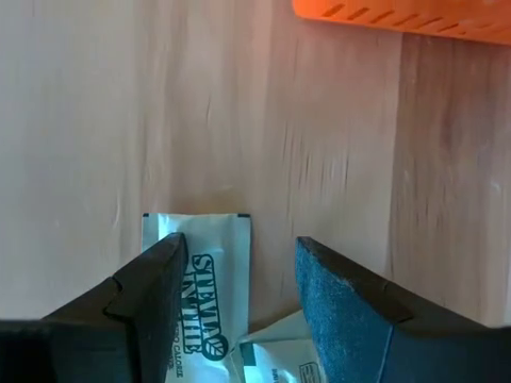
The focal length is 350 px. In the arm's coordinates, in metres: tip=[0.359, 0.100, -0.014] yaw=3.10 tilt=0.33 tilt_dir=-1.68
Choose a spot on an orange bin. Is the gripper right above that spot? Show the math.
Orange bin: pixel (501, 21)
Where the gripper would land: (244, 255)
Error right in the image ≈ 0.070 m
Error up in the image ≈ 0.067 m
Image right, in the arm's axes = (cos(yaw), sin(yaw)) = (cos(3.10), sin(3.10)) = (-0.999, 0.042)
Image up, in the arm's axes = (-sin(yaw), cos(yaw)) = (-0.042, -0.999)
Move = error right × image right + error up × image up = 0.070 × (-0.999, 0.042) + 0.067 × (-0.042, -0.999) = (-0.073, -0.064) m
New position = tip + move = (0.359, 0.100) + (-0.073, -0.064) = (0.286, 0.036) m
Distance to move = √((-0.073)² + (-0.064)²) = 0.097 m
Lined up (within 0.02 m)? 0.097 ≥ 0.02, so no
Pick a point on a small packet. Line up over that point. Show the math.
Small packet: pixel (215, 283)
Where the gripper would land: (244, 255)
Error right in the image ≈ -0.010 m
Error up in the image ≈ -0.006 m
Image right, in the arm's axes = (cos(yaw), sin(yaw)) = (cos(3.10), sin(3.10)) = (-0.999, 0.042)
Image up, in the arm's axes = (-sin(yaw), cos(yaw)) = (-0.042, -0.999)
Move = error right × image right + error up × image up = -0.010 × (-0.999, 0.042) + (-0.006) × (-0.042, -0.999) = (0.010, 0.006) m
New position = tip + move = (0.359, 0.100) + (0.010, 0.006) = (0.369, 0.106) m
Distance to move = √(0.010² + 0.006²) = 0.012 m
Lined up before moving (within 0.02 m)? 0.012 < 0.02, so yes
